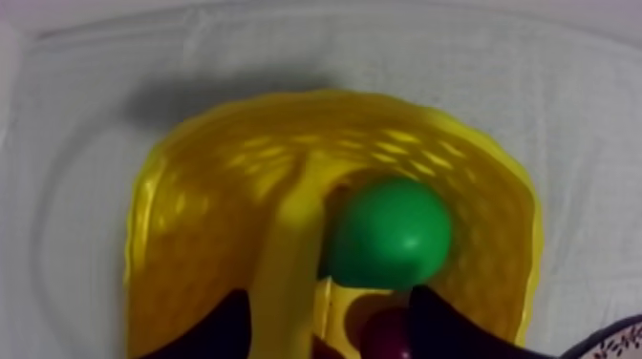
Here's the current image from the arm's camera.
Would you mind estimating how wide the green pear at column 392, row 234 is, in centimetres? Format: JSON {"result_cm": 7.2}
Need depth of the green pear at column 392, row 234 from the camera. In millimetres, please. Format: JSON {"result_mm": 204}
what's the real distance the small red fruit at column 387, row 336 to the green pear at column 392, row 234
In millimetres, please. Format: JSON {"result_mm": 70}
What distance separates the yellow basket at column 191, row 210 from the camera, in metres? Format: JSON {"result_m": 0.204}
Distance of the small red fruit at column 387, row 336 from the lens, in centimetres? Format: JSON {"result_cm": 21.8}
